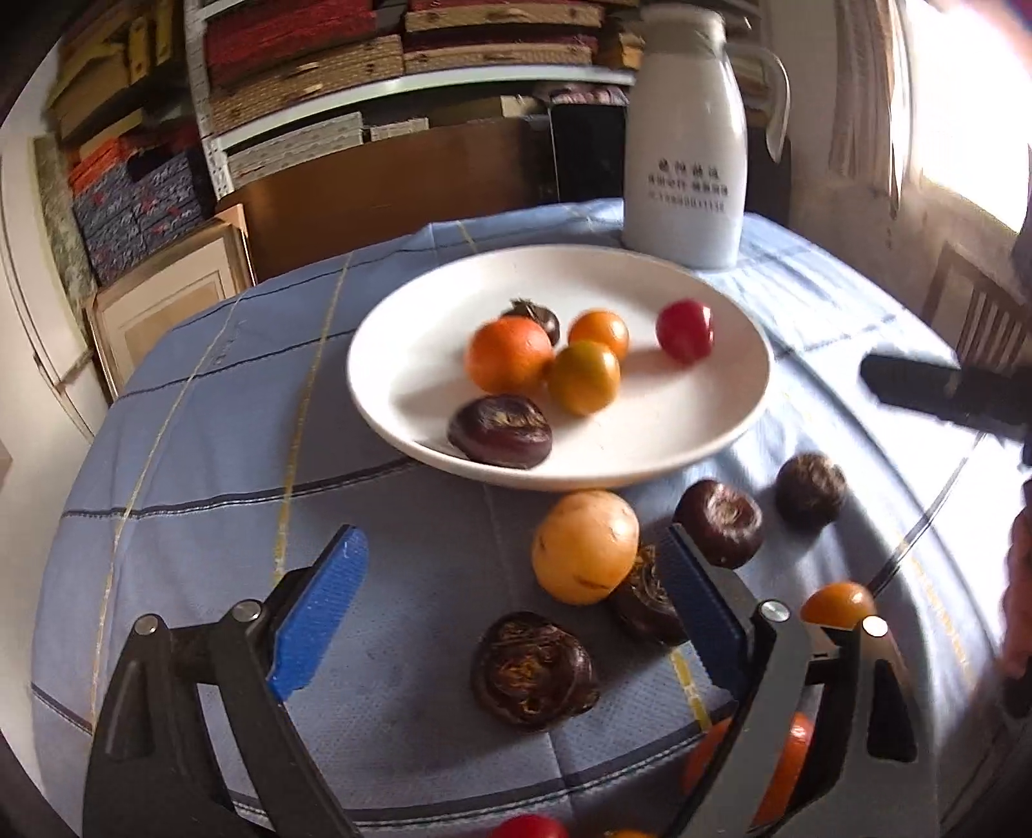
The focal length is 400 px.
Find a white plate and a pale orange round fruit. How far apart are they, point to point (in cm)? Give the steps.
White plate: at (671, 417), depth ≈ 20.1 cm
Pale orange round fruit: at (510, 353), depth ≈ 19.4 cm
Offset in the image plane ≈ 9.2 cm
Depth offset = 20.1 - 19.4 = 0.7 cm
Total distance = √(offset in the image plane² + depth offset²) = √(9.2² + 0.7²) = 9.2 cm
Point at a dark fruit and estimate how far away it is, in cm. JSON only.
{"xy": [722, 519], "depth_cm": 14.1}
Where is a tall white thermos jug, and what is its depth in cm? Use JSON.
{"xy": [685, 115], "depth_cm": 26.4}
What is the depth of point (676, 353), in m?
0.225
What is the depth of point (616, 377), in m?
0.189
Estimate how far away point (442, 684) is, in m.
0.123
